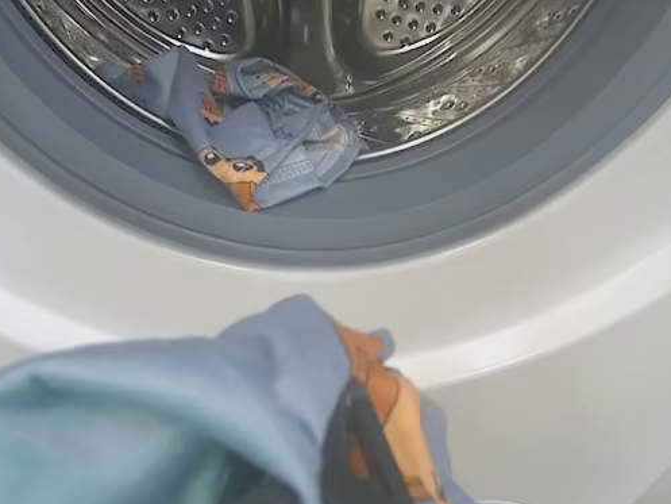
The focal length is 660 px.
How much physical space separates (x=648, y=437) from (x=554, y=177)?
0.665 feet

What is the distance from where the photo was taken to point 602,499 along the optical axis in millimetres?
454

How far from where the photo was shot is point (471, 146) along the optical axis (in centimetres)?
34.7

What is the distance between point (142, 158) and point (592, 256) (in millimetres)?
224

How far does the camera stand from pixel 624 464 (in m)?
0.425

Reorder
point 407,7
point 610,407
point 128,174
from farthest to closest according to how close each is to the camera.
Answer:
1. point 407,7
2. point 610,407
3. point 128,174

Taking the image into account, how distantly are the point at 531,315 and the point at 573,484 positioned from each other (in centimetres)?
15.8

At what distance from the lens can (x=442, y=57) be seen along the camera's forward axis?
0.612m

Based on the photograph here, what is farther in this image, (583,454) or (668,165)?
(583,454)

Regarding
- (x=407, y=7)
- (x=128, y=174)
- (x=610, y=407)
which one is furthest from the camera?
(x=407, y=7)

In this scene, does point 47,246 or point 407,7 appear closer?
point 47,246

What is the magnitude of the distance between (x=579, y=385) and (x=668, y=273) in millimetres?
81

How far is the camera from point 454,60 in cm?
60.7

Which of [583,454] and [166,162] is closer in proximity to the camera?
[166,162]

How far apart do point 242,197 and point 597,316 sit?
191 mm

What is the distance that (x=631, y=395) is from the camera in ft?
1.250

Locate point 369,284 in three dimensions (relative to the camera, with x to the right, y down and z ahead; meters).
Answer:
(0.017, 0.017, 0.339)

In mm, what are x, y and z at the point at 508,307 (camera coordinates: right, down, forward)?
(91, 29, 349)

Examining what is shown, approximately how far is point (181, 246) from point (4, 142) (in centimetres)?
8.8

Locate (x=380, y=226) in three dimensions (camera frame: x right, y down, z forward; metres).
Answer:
(0.021, -0.012, 0.316)

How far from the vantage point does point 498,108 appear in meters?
0.362

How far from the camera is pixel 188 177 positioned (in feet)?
1.047

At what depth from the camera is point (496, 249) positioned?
0.332 meters
